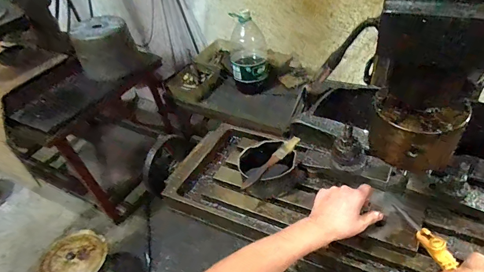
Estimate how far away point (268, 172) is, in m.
0.59
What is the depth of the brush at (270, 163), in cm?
60.0
